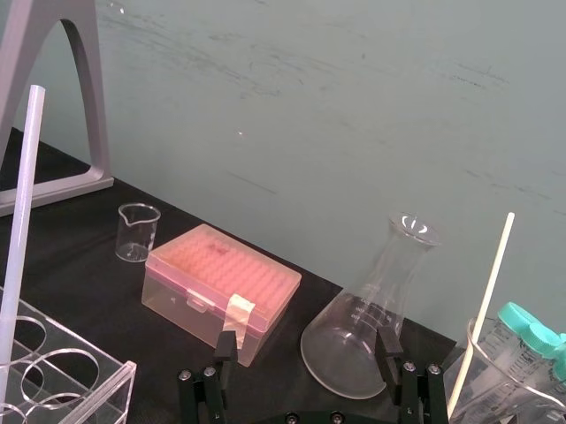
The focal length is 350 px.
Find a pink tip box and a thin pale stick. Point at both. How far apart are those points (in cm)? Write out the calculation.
Pink tip box: at (222, 286), depth ~ 28.0 cm
Thin pale stick: at (487, 292), depth ~ 28.1 cm
Difference across the image ~ 21.5 cm
Depth difference = 28.1 - 28.0 = 0.1 cm
Straight-line distance = sqrt(difference across the image**2 + depth difference**2) = sqrt(21.5**2 + 0.1**2) = 21.5 cm
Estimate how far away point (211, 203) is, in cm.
76.6
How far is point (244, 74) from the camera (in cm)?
65.2
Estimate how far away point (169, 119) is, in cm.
73.4
